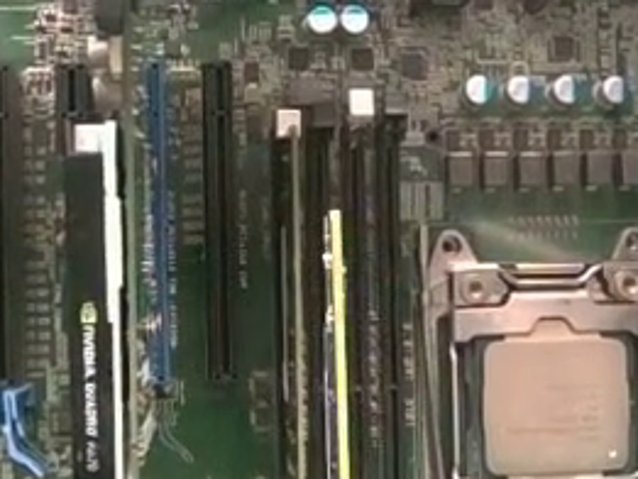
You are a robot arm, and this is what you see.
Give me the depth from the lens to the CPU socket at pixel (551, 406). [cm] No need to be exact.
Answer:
Looks like 28 cm.
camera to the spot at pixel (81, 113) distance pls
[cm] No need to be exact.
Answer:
About 27 cm.
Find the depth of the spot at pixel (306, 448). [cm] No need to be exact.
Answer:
Estimated at 28 cm.
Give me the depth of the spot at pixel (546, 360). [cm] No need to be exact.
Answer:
I'd estimate 28 cm.
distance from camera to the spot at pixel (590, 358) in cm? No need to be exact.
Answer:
Estimated at 28 cm.
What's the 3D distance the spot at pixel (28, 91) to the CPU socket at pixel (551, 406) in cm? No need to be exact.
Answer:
~18 cm
